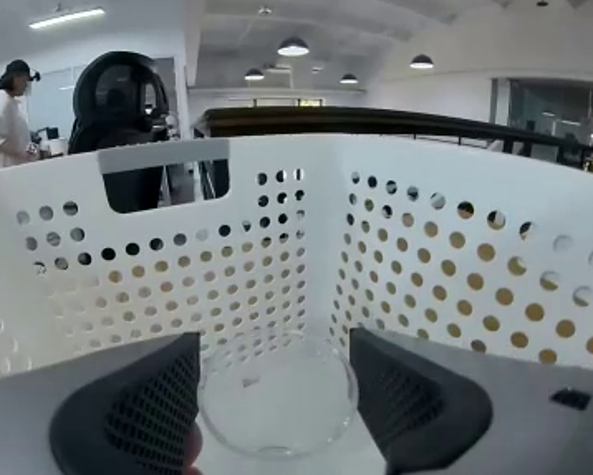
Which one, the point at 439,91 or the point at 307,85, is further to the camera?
the point at 307,85

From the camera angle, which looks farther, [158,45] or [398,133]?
[158,45]

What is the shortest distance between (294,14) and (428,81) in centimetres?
407.5

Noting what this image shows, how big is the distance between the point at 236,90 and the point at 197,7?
4.787 m

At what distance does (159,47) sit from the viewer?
3.815 meters

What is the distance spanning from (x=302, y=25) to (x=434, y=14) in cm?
343.2

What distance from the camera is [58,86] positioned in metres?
3.196

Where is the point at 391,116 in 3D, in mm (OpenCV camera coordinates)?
(362, -444, 844)

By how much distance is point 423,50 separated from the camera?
5504 millimetres

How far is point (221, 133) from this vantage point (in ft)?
2.020

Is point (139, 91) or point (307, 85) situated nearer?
point (139, 91)

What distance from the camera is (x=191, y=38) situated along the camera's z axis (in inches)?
105.56

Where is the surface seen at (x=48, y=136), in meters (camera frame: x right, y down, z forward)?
(-4.028, -1.578, 2.754)

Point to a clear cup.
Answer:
(279, 393)

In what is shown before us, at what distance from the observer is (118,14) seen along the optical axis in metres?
3.002

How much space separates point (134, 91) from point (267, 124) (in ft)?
1.190

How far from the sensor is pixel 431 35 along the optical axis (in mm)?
5147

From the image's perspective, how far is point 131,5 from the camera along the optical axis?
301.6cm
